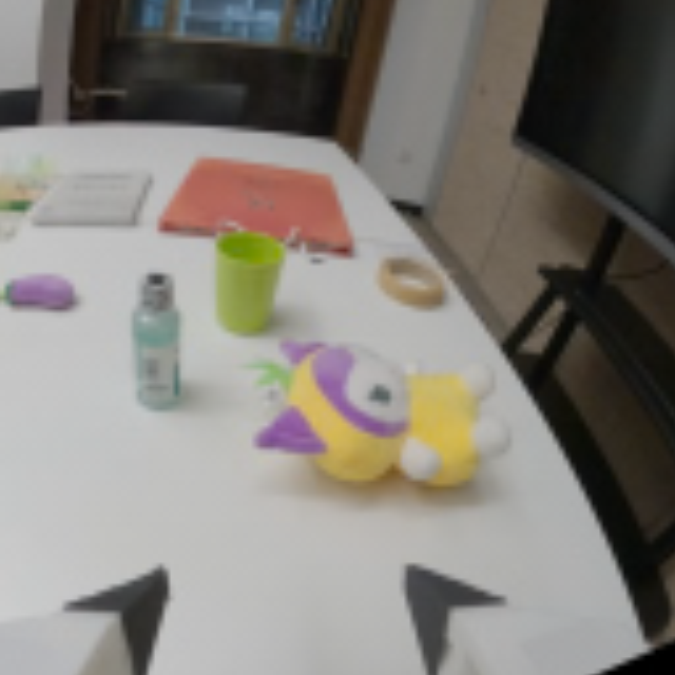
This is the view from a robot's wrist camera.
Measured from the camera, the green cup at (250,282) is 443 millimeters away.
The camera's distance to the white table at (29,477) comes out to 283 millimeters.
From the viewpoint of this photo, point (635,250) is 1341 millimeters away.
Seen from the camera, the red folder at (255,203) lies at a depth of 755 millimeters.
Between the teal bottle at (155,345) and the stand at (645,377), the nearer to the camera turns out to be the teal bottle.
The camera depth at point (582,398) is 1629 millimeters.
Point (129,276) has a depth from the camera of 527 millimeters.
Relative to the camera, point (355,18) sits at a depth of 3918 millimeters.
